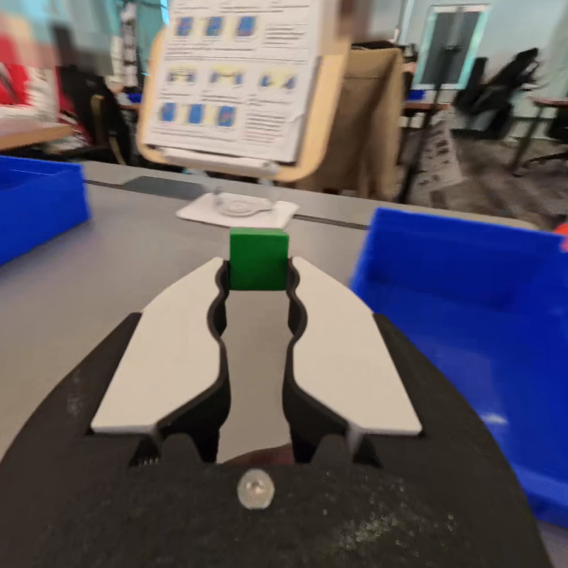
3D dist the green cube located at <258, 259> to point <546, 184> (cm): 448.0
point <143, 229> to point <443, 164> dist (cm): 223.2
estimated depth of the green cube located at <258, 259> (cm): 12.8
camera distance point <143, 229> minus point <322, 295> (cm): 44.6
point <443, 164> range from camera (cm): 216.4
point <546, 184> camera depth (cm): 345.7
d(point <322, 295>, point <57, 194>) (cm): 57.8
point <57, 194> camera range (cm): 48.2
